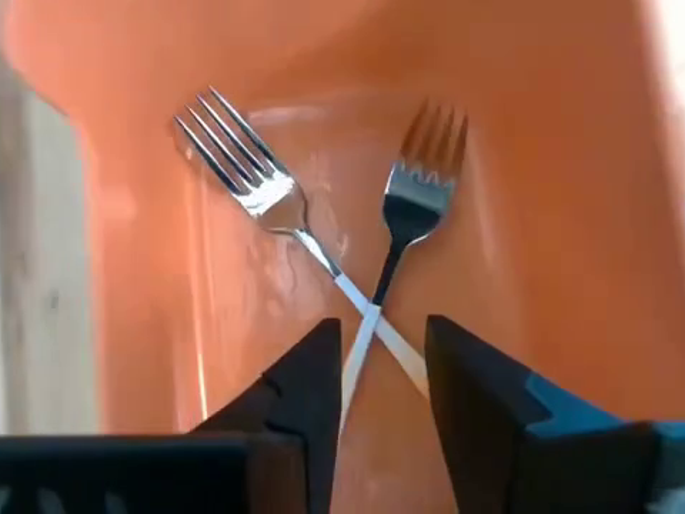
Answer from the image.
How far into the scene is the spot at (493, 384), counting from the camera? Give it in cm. 7.1 cm
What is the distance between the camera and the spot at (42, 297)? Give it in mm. 178 mm
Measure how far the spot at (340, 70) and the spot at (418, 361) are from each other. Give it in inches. 4.4 in
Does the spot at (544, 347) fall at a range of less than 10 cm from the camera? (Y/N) N
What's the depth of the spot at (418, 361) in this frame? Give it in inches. 6.6 in
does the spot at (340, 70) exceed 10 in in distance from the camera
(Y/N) N
